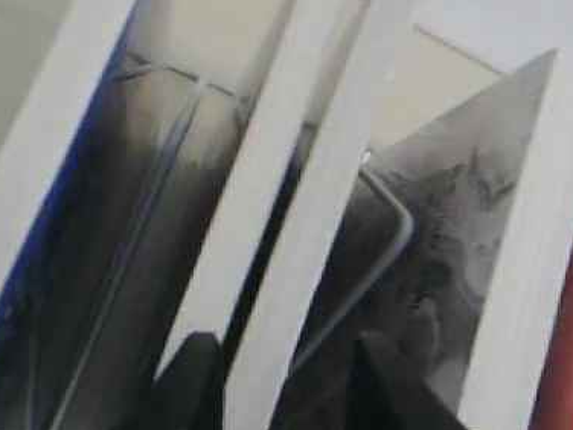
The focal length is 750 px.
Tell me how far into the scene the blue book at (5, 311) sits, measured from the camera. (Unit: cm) 15.7 cm.
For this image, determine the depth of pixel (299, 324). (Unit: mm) 155 mm.
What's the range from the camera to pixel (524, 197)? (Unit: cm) 17.7 cm.
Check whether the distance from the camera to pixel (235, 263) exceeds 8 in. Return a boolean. False
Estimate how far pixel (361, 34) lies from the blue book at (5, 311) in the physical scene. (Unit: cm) 10.2 cm.
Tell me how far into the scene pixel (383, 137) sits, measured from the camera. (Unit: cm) 40.5 cm.
